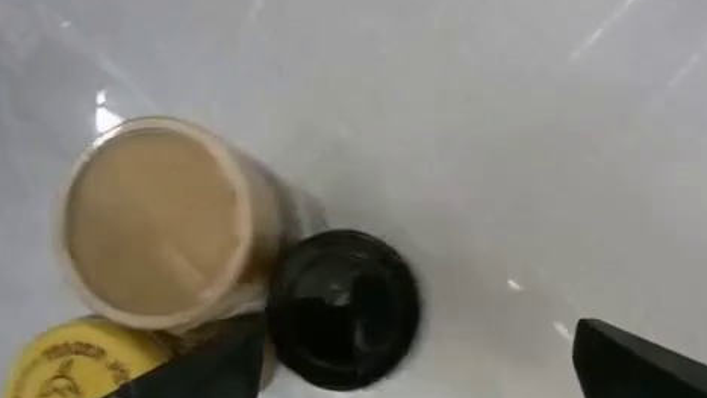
### Tell me the gap between the fingertips and the yellow-lidded jar @ (61, 377). (in inches) Reply in plain English.
roughly 4.2 inches

### In this picture, how far from the camera is the tan-lidded jar @ (159, 220)? (in inches) Reply in plain English.
It's roughly 5.2 inches from the lens.

### Left of the end effector or right of it, where's the tan-lidded jar @ (159, 220)? Reply in plain English.
left

